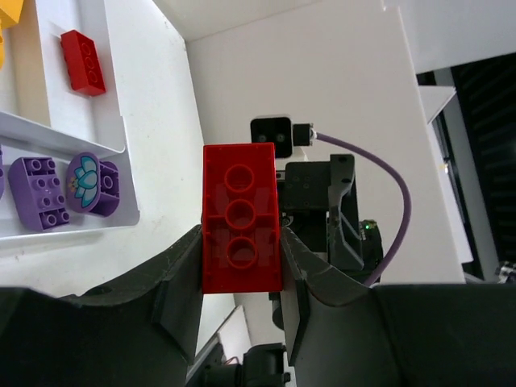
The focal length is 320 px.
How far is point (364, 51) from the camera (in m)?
0.775
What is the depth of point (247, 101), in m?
0.825
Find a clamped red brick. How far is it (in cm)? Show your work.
Location: (242, 217)
Edge pixels: (237, 144), (242, 292)
Apparent span = √((242 − 237)² + (292 − 144)²) = 148 px
Real span ≈ 6.5 cm
Distance from the camera = focal length × real span ÷ apparent span = 320 × 6.5 ÷ 148 = 14.1 cm
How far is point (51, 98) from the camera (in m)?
0.320
